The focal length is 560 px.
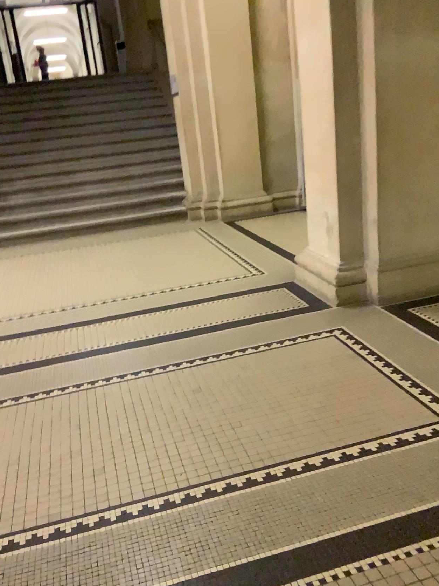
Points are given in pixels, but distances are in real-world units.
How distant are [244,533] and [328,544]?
0.91ft

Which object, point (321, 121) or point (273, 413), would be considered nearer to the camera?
point (273, 413)

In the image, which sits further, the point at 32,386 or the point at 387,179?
the point at 387,179

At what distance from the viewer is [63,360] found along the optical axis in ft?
11.1

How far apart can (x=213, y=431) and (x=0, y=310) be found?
2611mm

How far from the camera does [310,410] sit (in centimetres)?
257

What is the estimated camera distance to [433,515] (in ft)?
6.05

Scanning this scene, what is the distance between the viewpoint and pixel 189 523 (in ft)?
6.39

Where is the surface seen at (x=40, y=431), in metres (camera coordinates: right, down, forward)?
(-0.85, 0.65, 2.64)

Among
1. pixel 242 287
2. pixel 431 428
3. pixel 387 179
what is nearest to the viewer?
pixel 431 428

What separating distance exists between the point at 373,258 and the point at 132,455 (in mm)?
2080

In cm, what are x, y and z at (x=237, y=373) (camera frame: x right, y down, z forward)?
(10, 43, 301)

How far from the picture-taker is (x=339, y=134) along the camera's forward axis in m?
3.62

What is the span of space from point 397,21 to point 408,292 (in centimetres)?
167

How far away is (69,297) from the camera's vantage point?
4.59m

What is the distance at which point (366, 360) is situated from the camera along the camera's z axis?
2.97 meters

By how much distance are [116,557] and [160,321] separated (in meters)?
2.15

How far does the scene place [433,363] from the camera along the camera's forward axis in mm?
2872

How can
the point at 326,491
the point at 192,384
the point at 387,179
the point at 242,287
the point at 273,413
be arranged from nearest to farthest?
1. the point at 326,491
2. the point at 273,413
3. the point at 192,384
4. the point at 387,179
5. the point at 242,287

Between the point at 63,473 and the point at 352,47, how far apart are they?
9.49 ft

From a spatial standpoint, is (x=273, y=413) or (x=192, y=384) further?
(x=192, y=384)

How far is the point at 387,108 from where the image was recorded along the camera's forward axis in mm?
3398

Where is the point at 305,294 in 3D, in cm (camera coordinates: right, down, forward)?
(62, 1, 402)
